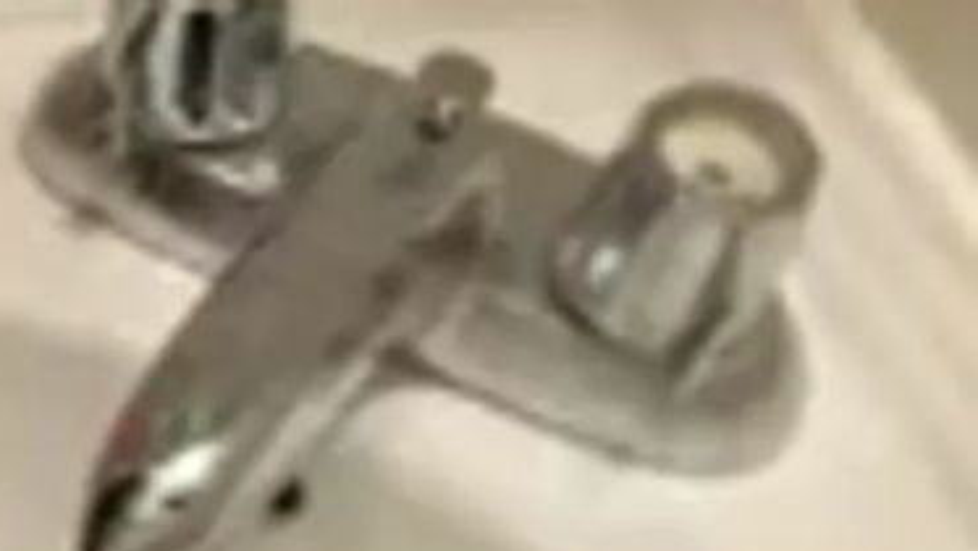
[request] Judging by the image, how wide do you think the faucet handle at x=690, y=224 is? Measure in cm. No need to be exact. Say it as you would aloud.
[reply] four centimetres
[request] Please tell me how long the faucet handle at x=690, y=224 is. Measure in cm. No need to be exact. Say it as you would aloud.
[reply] five centimetres
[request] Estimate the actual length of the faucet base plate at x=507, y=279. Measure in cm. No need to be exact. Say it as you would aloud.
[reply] fifteen centimetres
